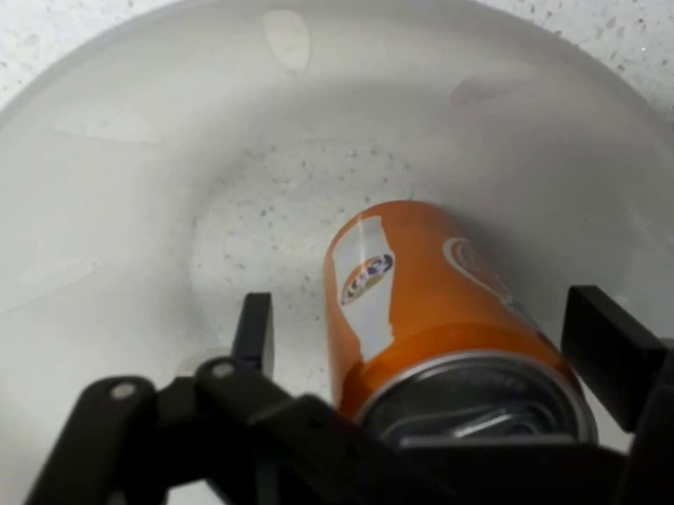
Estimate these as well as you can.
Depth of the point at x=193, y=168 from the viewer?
20 centimeters, roughly.

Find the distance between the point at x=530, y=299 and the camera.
Approximately 23 centimeters.

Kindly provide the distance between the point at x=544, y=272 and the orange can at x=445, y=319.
I'd say 11 centimeters.

